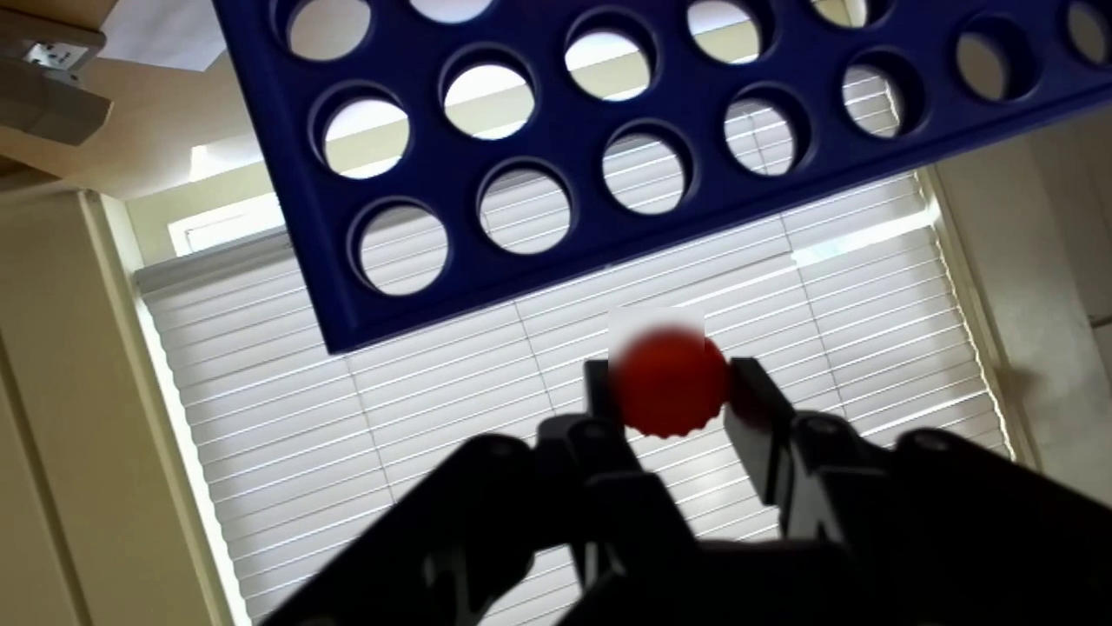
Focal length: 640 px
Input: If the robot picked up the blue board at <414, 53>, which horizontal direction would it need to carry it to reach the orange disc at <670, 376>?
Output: Right.
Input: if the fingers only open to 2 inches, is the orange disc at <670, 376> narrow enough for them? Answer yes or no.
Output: Yes.
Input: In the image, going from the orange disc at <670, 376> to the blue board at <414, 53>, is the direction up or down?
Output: Up.
